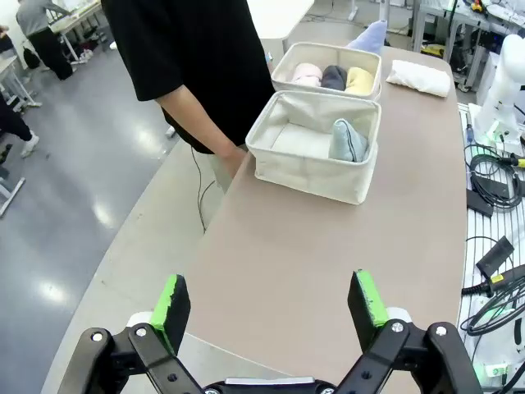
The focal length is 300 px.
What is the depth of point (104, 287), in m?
1.575
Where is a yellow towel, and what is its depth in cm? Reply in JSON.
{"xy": [359, 81], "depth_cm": 75.6}
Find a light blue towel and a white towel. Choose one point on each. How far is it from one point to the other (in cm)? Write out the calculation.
Light blue towel: pixel (349, 145), depth ≈ 57.1 cm
White towel: pixel (427, 80), depth ≈ 79.8 cm
Difference in the image plane ≈ 45.3 cm
Depth difference = 79.8 - 57.1 = 22.7 cm
Total distance = √(difference in the image plane² + depth difference²) = √(45.3² + 22.7²) = 50.7 cm
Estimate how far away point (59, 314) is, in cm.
151.3
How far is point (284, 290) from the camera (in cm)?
58.6
